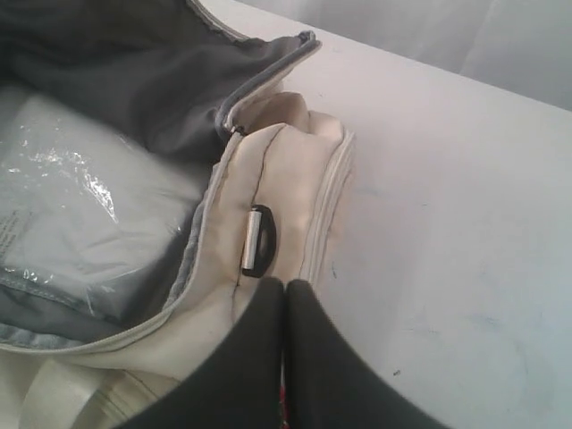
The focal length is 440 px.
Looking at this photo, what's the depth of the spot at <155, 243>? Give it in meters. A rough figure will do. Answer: 0.35
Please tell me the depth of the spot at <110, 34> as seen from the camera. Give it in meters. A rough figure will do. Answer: 0.43
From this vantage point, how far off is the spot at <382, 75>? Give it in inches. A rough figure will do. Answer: 24
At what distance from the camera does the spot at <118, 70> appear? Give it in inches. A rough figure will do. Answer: 16
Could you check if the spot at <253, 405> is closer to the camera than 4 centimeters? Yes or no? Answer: No
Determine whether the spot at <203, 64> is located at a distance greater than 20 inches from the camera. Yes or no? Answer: No
